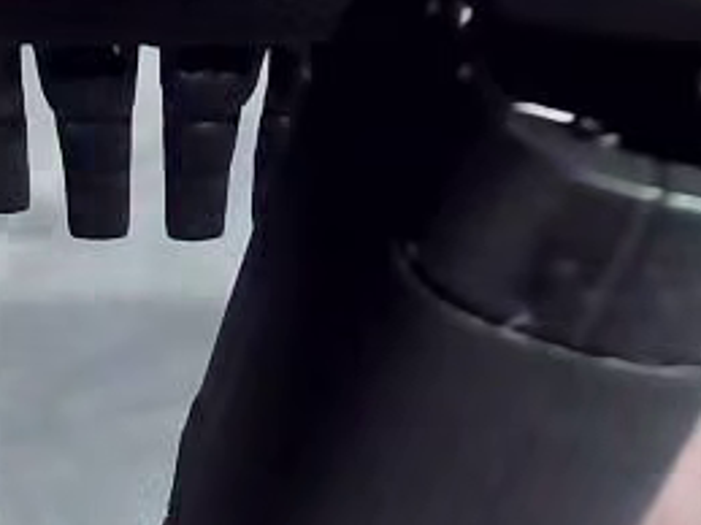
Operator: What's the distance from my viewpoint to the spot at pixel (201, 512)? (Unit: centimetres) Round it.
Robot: 8 cm
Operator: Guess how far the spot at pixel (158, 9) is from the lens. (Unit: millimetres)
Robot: 70 mm
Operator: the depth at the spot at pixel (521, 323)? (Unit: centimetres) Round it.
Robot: 5 cm
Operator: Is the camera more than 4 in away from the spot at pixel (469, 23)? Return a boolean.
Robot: false
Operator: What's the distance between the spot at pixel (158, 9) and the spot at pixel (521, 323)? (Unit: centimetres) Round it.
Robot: 4 cm
